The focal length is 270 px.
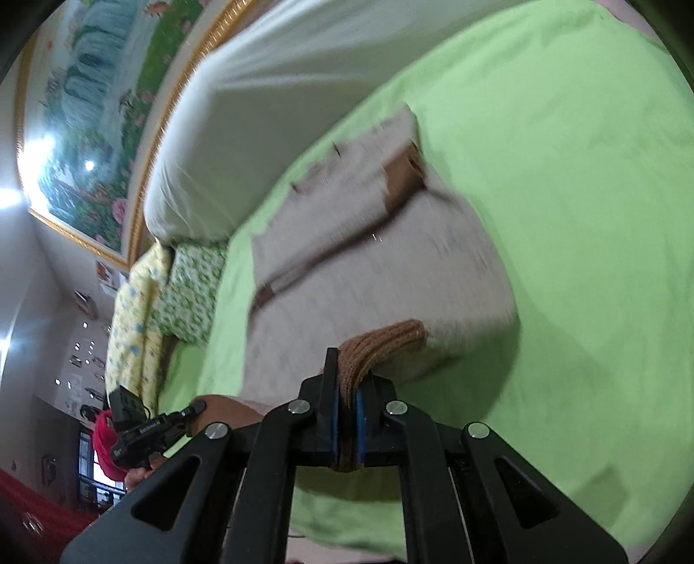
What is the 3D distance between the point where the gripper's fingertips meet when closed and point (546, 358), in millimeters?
132

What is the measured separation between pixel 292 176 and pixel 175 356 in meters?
0.655

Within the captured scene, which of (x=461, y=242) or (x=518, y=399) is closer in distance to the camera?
(x=518, y=399)

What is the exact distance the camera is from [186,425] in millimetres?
285

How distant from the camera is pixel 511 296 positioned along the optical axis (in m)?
0.165

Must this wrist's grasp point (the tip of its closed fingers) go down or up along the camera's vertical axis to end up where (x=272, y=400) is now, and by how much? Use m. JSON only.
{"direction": "down", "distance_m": 0.128}

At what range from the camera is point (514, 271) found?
176 millimetres

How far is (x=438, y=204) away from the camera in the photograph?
0.857ft

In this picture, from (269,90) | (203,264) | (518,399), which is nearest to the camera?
(518,399)

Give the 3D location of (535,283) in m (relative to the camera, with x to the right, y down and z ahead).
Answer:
(0.140, -0.003, 0.159)

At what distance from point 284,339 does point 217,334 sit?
0.369m

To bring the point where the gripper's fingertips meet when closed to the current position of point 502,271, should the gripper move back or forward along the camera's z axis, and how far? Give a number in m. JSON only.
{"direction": "forward", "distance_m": 0.050}

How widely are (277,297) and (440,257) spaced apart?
0.310 m

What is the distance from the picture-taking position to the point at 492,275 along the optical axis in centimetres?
18.4

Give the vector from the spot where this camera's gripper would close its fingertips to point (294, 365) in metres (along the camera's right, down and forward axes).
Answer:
(-0.070, 0.072, 0.224)

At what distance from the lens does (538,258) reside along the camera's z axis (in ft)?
0.532

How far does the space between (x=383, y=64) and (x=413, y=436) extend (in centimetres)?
57.4

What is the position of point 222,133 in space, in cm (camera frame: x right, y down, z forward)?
(-27.8, -34.9, 48.4)

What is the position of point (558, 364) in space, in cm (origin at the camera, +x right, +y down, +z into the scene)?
(13.7, 4.9, 12.5)

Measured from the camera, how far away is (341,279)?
0.353 metres

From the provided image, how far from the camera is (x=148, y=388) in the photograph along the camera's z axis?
23.42 inches

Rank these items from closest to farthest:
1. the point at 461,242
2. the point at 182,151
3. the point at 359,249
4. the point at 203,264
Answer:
the point at 461,242 < the point at 359,249 < the point at 182,151 < the point at 203,264

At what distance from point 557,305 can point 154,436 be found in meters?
0.428

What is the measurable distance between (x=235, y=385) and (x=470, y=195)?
0.507 meters

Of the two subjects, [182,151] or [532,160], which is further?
[182,151]

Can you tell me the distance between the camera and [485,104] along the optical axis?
0.813 feet
